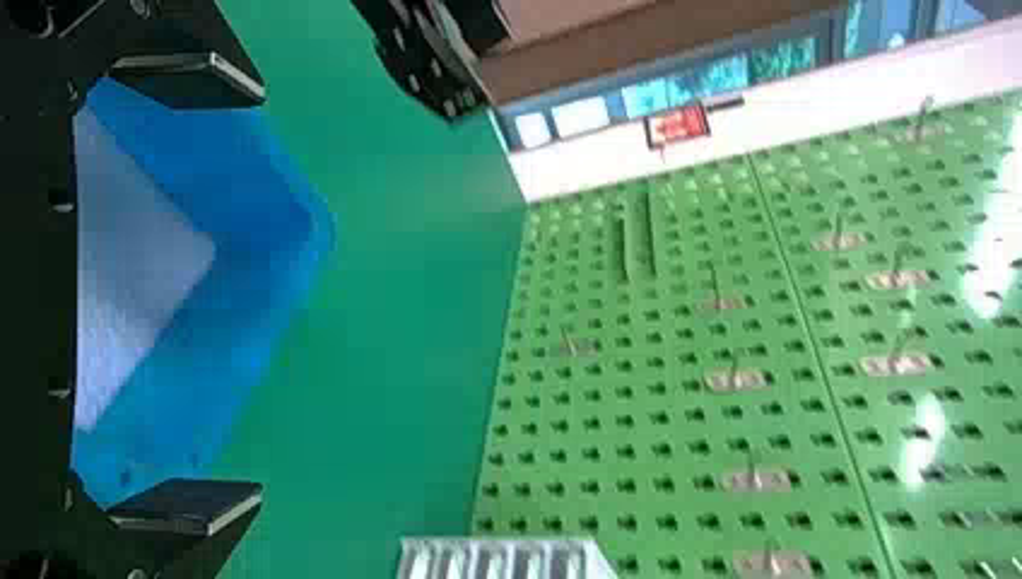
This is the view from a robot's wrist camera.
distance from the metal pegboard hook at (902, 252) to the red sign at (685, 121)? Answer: Approximately 82.4cm.
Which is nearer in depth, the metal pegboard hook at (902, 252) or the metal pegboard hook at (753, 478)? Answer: The metal pegboard hook at (753, 478).
